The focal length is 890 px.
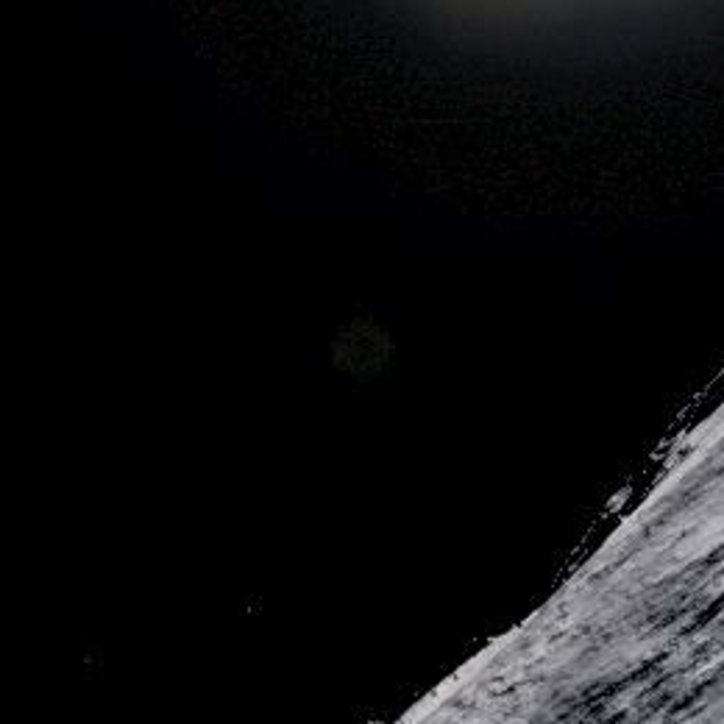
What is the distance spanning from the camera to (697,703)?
15396 millimetres

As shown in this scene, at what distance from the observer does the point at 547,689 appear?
1161 inches

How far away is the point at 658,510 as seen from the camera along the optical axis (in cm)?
4169

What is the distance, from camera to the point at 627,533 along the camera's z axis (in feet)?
147

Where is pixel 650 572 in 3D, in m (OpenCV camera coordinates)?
(10.27, 7.75, 31.64)

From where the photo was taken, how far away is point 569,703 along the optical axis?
85.3ft

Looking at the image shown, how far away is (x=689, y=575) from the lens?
26663mm

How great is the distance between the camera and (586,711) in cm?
2353

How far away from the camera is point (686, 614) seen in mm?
23287

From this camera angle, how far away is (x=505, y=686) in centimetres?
3622
